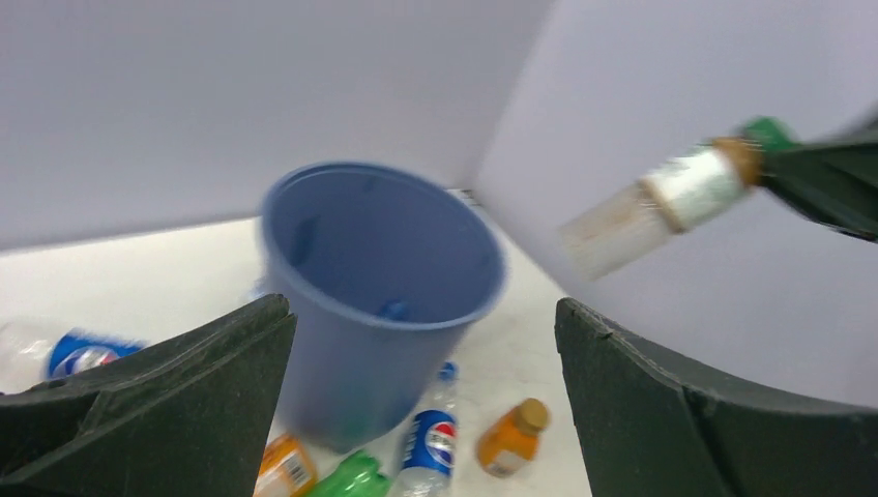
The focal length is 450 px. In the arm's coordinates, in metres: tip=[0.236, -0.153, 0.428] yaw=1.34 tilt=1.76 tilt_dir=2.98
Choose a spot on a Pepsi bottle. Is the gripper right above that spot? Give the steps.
Pepsi bottle: at (431, 437)
Spot straight below the gripper: below the image
Gap right in the image ≈ 0.135 m
Gap up in the image ≈ 0.168 m
Image right, in the arm's axes = (cos(yaw), sin(yaw)) = (cos(1.34), sin(1.34)) = (0.229, 0.973)
Image up, in the arm's axes = (-sin(yaw), cos(yaw)) = (-0.973, 0.229)
Move = gap right · image right + gap up · image up = 0.135 · (0.229, 0.973) + 0.168 · (-0.973, 0.229) = (-0.133, 0.170) m
New position = tip + move = (0.236, -0.153) + (-0.133, 0.170) = (0.103, 0.017) m
Distance to move = √((-0.133)² + 0.170²) = 0.216 m
Lined up (within 0.02 m)? 0.216 ≥ 0.02, so no
